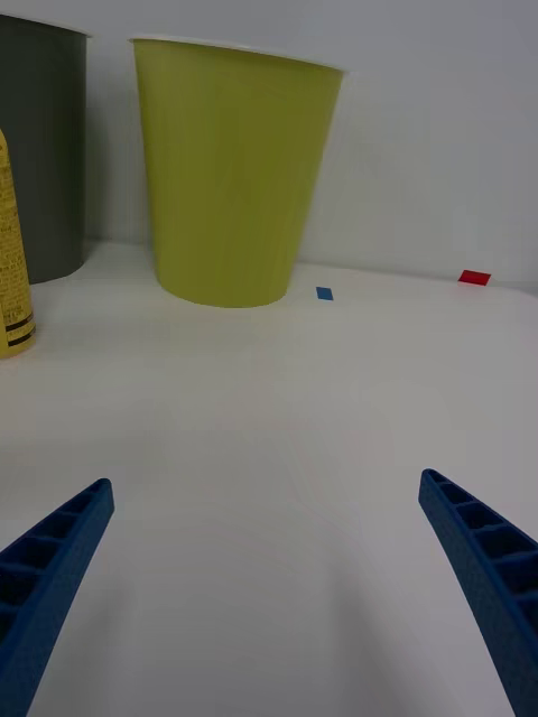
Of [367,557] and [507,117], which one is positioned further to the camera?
[507,117]

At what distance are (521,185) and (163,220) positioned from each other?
478 mm

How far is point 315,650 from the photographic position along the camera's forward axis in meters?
0.19

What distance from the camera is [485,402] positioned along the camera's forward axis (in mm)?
380

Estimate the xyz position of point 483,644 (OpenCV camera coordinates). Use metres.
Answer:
(0.100, 0.132, 0.201)

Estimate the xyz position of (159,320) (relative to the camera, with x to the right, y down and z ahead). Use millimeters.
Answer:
(-104, -37, 426)

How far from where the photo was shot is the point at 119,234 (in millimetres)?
604

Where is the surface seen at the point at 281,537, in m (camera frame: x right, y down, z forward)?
(0.008, 0.096, 0.237)

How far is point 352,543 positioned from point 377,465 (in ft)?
0.23

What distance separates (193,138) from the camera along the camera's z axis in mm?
379

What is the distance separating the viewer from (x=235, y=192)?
40.4 centimetres

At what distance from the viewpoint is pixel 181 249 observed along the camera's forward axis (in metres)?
0.45

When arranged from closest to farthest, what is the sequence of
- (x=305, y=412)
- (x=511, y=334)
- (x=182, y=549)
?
(x=182, y=549) < (x=305, y=412) < (x=511, y=334)

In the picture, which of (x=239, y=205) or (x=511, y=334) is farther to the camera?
(x=511, y=334)

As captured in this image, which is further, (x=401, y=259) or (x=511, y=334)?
(x=401, y=259)

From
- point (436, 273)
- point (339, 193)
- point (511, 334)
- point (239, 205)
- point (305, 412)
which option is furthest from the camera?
point (436, 273)

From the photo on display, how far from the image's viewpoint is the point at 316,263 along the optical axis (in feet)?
2.08

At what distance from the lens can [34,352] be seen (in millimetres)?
353

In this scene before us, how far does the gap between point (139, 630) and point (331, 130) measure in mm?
551

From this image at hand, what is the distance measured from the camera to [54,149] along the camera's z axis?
0.41 m

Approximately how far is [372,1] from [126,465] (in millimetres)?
535

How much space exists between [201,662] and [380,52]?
1.947 feet

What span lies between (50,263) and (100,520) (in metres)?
0.40
